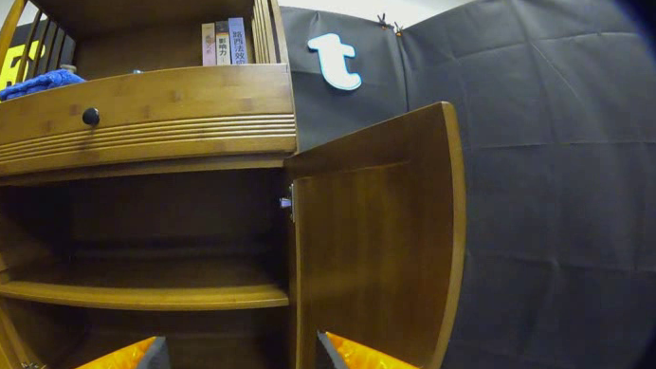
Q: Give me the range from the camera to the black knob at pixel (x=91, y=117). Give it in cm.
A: 30.9 cm, roughly.
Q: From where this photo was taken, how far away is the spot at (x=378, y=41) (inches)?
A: Depth: 49.5 in.
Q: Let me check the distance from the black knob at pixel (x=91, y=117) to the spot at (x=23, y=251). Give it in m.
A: Close to 0.410 m.
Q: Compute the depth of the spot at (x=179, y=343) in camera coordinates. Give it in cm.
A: Approximately 63.7 cm.
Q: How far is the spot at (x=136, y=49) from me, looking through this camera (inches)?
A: Close to 27.6 in.
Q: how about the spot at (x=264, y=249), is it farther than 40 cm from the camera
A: Yes
